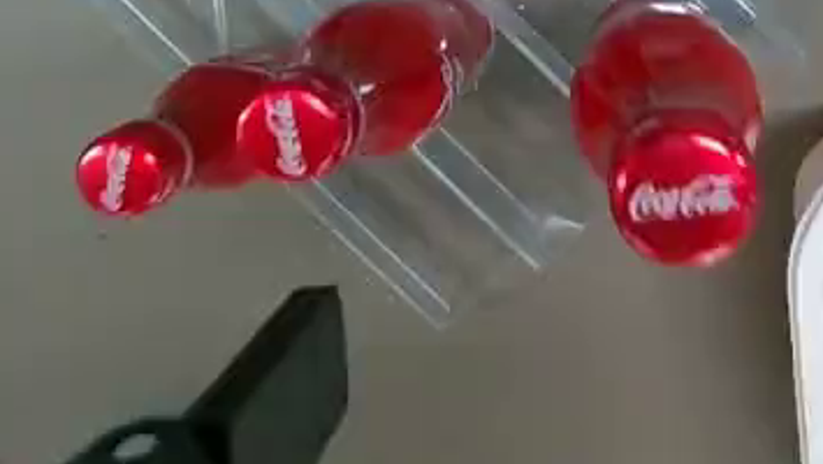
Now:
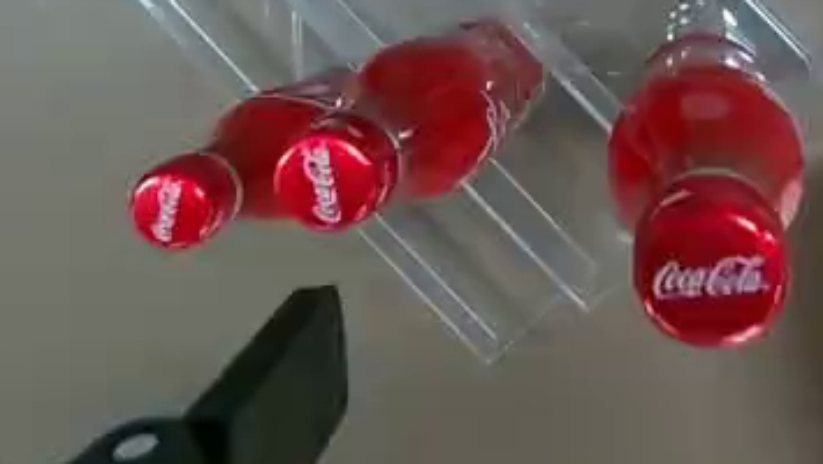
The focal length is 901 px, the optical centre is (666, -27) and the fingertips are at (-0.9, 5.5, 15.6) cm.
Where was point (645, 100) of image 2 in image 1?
[604, 48]
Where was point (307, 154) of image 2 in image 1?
[269, 107]
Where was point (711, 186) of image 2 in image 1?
[678, 118]
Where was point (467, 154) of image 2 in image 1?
[424, 111]
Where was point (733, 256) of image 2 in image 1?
[706, 176]
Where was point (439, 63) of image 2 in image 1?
[393, 22]
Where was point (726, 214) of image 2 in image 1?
[696, 141]
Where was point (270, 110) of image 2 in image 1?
[218, 75]
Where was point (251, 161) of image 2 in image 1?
[201, 126]
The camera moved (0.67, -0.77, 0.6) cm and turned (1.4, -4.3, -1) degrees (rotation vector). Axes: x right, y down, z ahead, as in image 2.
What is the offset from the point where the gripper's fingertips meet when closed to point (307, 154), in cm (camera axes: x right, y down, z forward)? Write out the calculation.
Same point in image 1: (269, 107)
Lens distortion: small
Without the rotation = (269, 107) rotated by (-1.4, 4.3, 1) degrees = (344, 119)
Shift in x = 344 - 307 = 37 px
Pixels from centre = 344 - 666 = -322 px
Depth = (focal length × move right - pixels from centre × move ahead) / shift = (901 × 0.67 - (-322) × 0.6) / 37 = (603.67 - (-193.2)) / 37 = 796.87 / 37 = 21.5 cm
Right of the camera = (x - centre x) × depth / focal length = (307 - 666) × 21.5 / 901 = -8.6 cm
Down from the camera = (y - centre y) × depth / focal length = (154 - (-27)) × 21.5 / 901 = 4.3 cm
From the fingertips = (right, down, depth) - fingertips = (-8.6, 4.3, 21.5) - (-0.9, 5.5, 15.6) = (-7.7, -1.2, 5.9) cm
Between the fingers? no
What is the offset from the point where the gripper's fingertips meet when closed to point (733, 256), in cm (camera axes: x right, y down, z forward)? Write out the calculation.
Same point in image 1: (706, 176)
Lens distortion: small
Without the rotation = (706, 176) rotated by (-1.4, 4.3, 1) degrees = (771, 202)
Shift in y = 202 - 256 = -54 px
Pixels from centre = 202 - (-27) = 229 px
Depth = (focal length × move down - pixels from centre × move ahead) / shift = (901 × (-0.77) - 229 × 0.6) / (-54) = (-693.77 - 137.4) / (-54) = -831.17 / (-54) = 15.4 cm
Right of the camera = (x - centre x) × depth / focal length = (733 - 666) × 15.4 / 901 = 1.1 cm
Down from the camera = (y - centre y) × depth / focal length = (256 - (-27)) × 15.4 / 901 = 4.8 cm
From the fingertips = (right, down, depth) - fingertips = (1.1, 4.8, 15.4) - (-0.9, 5.5, 15.6) = (2.0, -0.7, -0.2) cm
Between the fingers? maybe
